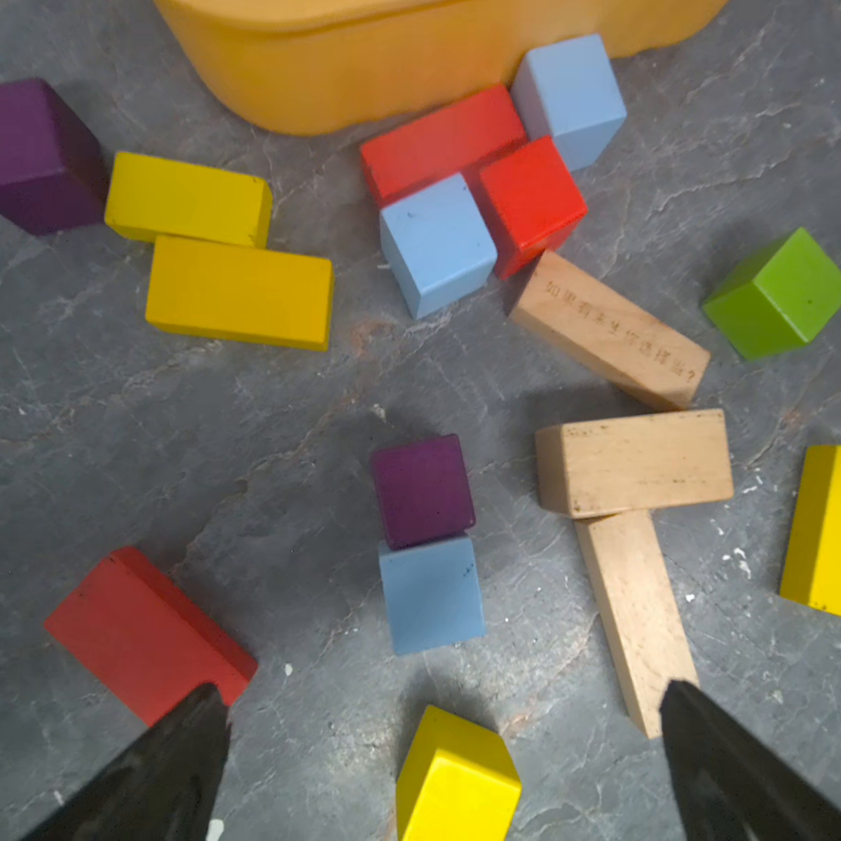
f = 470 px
[request] Which vertical direction in the image should the gripper move in to line up with the blue block at (565, 89)?
[reply] up
[request] Measured against the blue block at (565, 89), does the purple cube at (27, 150) sit left or right in the frame?
[reply] left
[request] Assess: does a 60 millimetres forward motion of the gripper leave the fingertips short of the blue block at (565, 89)? Write 1 for yes and 0 for no.
[reply] 1
